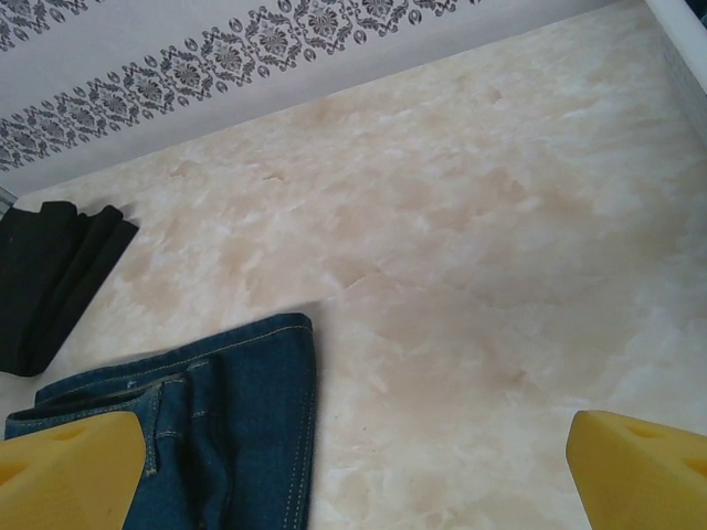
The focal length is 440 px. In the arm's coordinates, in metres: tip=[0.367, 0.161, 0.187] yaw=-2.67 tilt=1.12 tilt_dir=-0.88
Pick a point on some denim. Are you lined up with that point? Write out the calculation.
Denim: pixel (224, 403)
Going straight down, the gripper lands at: (489, 519)
Gap right in the image ≈ -0.170 m
Gap up in the image ≈ 0.079 m
Image right, in the arm's axes = (cos(yaw), sin(yaw)) = (cos(-2.67), sin(-2.67)) = (-0.891, -0.454)
Image up, in the arm's axes = (-sin(yaw), cos(yaw)) = (0.454, -0.891)
Move = gap right × image right + gap up × image up = -0.170 × (-0.891, -0.454) + 0.079 × (0.454, -0.891) = (0.187, 0.007) m
Target = tip + move = (0.367, 0.161) + (0.187, 0.007) = (0.554, 0.168) m
Length of the move = √(0.187² + 0.007²) = 0.187 m
Lined up (within 0.02 m)? 0.187 ≥ 0.02, so no
